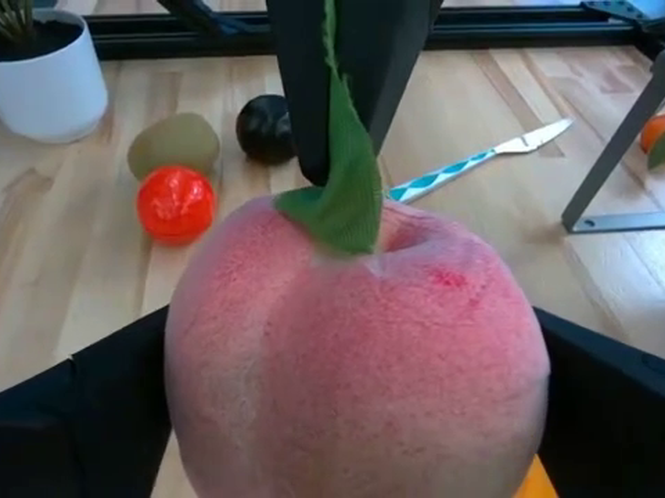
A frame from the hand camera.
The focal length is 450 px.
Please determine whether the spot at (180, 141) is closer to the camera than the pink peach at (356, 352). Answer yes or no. No
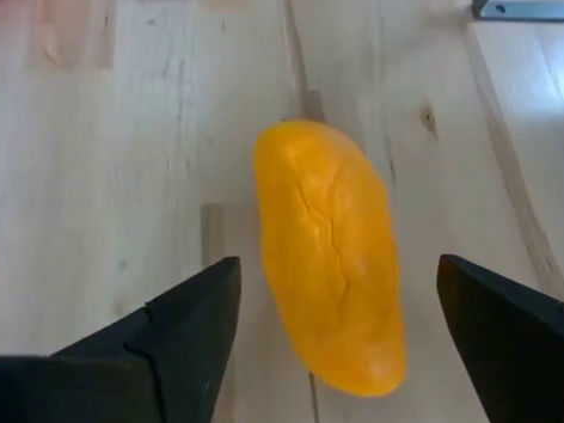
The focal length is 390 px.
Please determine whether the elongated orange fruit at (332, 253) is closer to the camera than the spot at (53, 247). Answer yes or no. Yes
